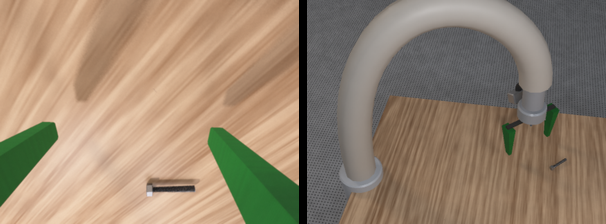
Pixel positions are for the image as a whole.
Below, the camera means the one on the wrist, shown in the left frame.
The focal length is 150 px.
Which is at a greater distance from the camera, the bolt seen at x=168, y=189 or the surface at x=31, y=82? bolt seen at x=168, y=189
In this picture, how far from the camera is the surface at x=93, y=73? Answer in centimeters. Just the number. 10.1
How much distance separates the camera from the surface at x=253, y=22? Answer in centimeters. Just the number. 8.8
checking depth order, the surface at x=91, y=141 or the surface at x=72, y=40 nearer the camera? surface at x=72, y=40
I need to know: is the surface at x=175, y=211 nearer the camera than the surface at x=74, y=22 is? No.
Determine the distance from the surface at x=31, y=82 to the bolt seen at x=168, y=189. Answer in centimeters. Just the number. 13.5
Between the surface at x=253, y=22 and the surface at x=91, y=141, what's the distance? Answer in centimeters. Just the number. 13.5
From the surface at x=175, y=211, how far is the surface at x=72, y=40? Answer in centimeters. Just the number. 17.7
